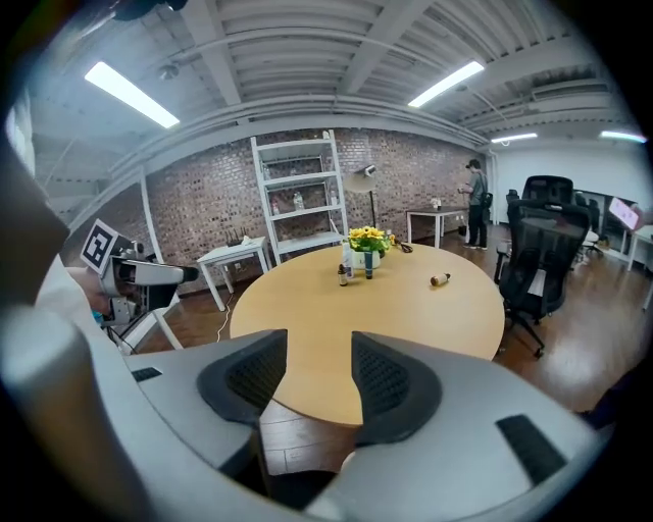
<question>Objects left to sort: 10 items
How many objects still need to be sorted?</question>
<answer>There are 10 items left to sort.</answer>
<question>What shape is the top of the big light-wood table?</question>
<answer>The tabletop is rounded.</answer>
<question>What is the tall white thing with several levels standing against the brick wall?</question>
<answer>A shelving unit</answer>
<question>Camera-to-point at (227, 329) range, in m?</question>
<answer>1.46</answer>
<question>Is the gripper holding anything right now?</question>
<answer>No, its fingers are open with nothing between them.</answer>
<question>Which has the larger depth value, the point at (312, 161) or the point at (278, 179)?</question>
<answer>point at (312, 161)</answer>
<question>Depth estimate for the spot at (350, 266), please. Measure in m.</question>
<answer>0.60</answer>
